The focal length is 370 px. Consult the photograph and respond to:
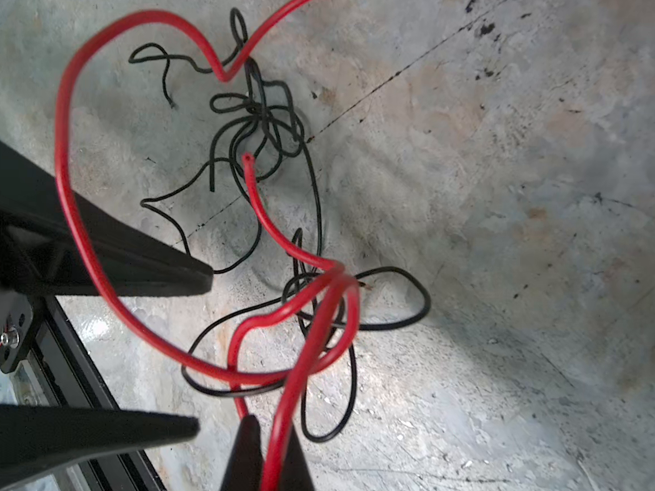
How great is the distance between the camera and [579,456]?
5.63 inches

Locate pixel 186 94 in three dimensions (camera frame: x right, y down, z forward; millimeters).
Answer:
(-80, -81, 200)

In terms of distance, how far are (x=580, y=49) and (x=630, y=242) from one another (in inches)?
2.40

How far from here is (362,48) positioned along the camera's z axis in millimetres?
163

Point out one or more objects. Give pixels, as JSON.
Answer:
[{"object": "red cable", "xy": [59, 148]}]

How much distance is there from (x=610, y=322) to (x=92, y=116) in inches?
11.32

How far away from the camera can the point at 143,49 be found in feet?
0.697

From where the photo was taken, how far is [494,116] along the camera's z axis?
147mm

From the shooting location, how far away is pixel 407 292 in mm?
161

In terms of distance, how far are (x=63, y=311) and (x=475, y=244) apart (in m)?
0.271

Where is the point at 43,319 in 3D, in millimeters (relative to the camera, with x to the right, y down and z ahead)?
(-216, 54, 257)

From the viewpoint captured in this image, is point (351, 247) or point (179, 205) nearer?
point (351, 247)

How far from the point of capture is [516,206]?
0.479 ft

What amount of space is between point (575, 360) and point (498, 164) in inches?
2.61

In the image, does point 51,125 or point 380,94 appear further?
point 51,125

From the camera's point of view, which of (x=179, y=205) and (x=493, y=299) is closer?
(x=493, y=299)

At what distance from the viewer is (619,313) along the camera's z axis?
0.137 m

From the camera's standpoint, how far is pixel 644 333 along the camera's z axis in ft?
0.444
